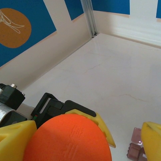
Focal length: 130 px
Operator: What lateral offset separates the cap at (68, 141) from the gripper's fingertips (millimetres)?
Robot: left 12
